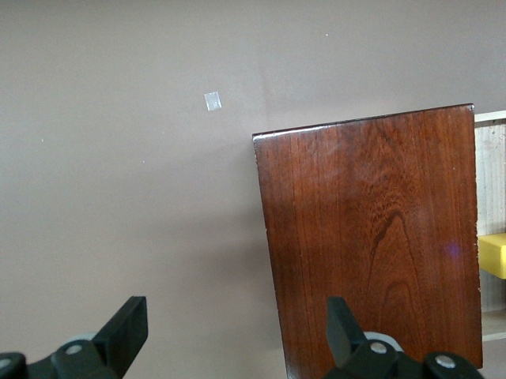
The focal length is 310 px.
In this picture, the yellow block is left of the gripper or right?
Right.
what's the forward distance to the yellow block from the fingertips along the tool axis
Answer in millimeters.
262 millimetres.
